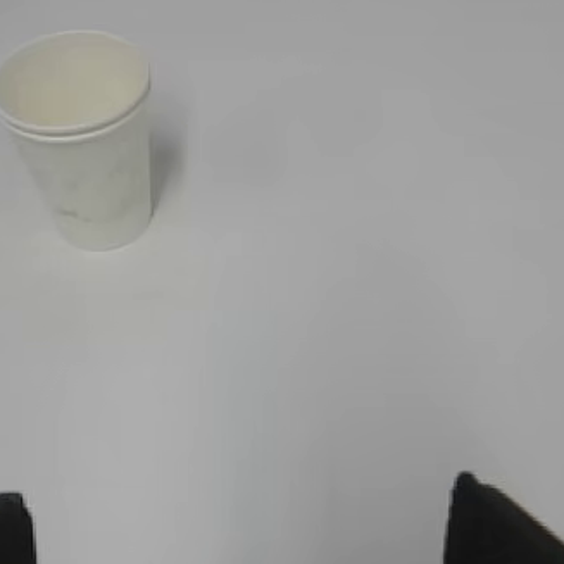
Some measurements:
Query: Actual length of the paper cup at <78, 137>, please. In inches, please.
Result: Roughly 4.0 in at its longest.
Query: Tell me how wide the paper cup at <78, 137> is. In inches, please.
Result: Approximately 2.5 in.
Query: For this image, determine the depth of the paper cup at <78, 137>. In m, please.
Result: It's 0.373 m away.
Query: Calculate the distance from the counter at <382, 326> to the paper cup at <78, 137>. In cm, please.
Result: Roughly 16.4 cm.
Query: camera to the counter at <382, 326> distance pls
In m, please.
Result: 0.402 m.
